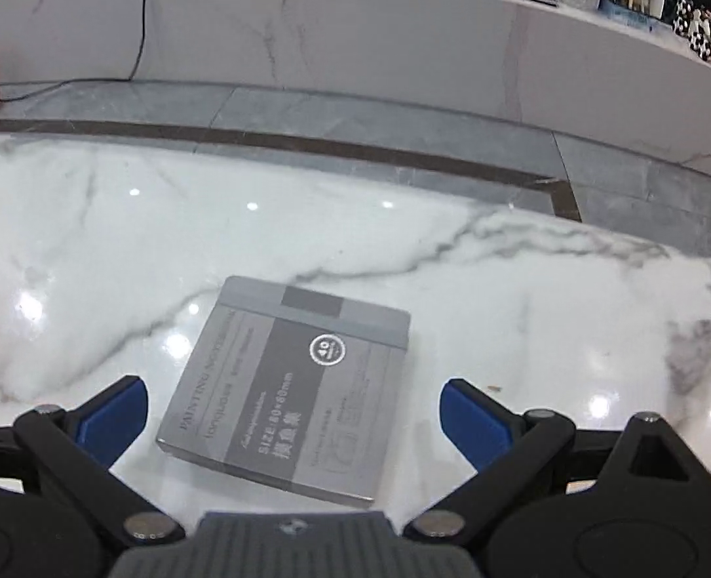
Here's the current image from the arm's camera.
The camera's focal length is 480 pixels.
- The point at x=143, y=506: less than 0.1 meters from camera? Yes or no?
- yes
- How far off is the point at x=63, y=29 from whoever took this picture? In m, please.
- It's 1.000 meters away.
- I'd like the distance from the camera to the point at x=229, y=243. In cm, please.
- Depth: 24.3 centimeters.
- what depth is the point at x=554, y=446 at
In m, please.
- 0.081 meters.
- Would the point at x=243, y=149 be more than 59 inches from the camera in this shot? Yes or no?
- no
